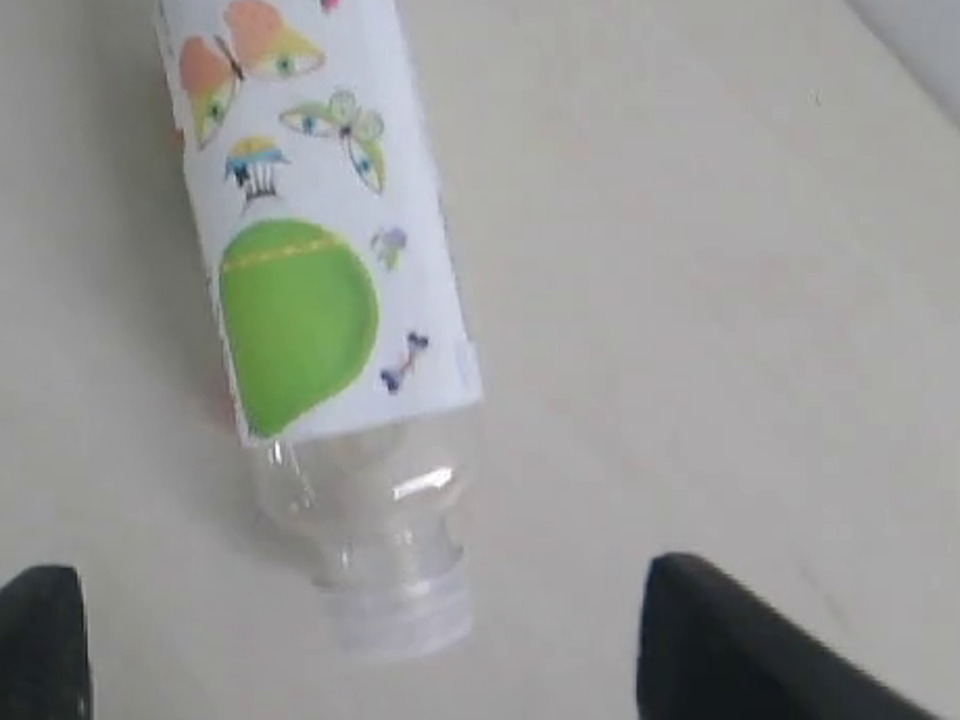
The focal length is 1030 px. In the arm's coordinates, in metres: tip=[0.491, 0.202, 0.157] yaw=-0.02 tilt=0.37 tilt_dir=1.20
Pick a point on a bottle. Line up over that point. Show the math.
Bottle: pixel (309, 172)
Where the gripper would land: (275, 482)
Gap right in the picture ≈ 0.006 m
Gap up in the picture ≈ 0.074 m
Picture right, in the arm's axes = (cos(yaw), sin(yaw)) = (cos(-0.02), sin(-0.02)) = (1.000, -0.020)
Picture up, in the arm's axes = (-sin(yaw), cos(yaw)) = (0.020, 1.000)
Move = gap right · picture right + gap up · picture up = 0.006 · (1.000, -0.020) + 0.074 · (0.020, 1.000) = (0.007, 0.074) m
New position = tip + move = (0.491, 0.202) + (0.007, 0.074) = (0.498, 0.276) m
Length of the move = √(0.007² + 0.074²) = 0.074 m
Lined up before the move (within 0.02 m)? 0.074 ≥ 0.02, so no
